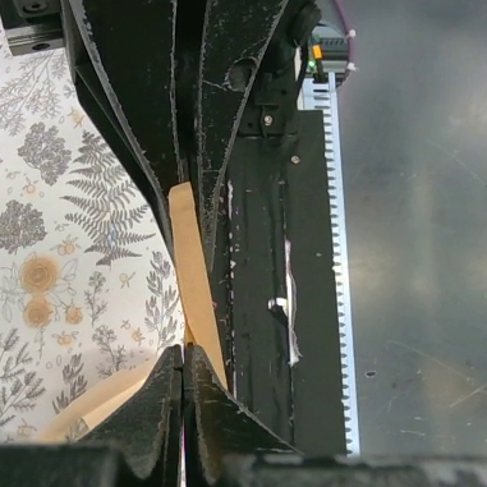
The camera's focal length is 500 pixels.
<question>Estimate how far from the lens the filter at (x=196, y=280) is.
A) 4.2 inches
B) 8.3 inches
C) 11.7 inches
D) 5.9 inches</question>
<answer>D</answer>
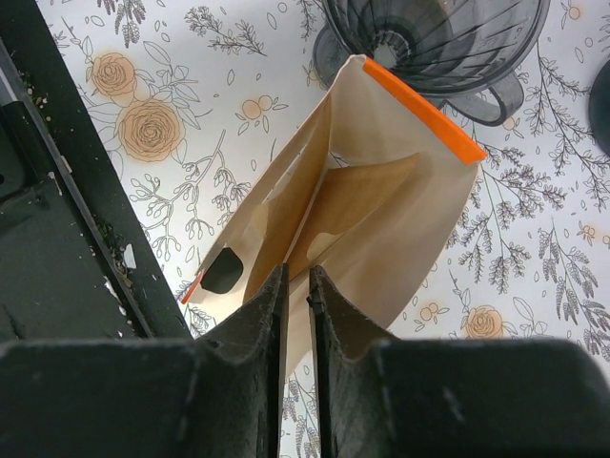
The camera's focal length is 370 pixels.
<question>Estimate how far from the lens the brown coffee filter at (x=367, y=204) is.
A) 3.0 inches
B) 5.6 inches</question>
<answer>B</answer>
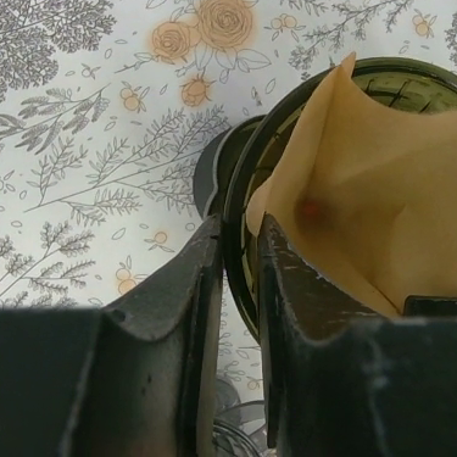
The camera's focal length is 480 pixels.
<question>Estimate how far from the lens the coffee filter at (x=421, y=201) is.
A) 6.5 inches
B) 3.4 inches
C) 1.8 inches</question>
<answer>A</answer>
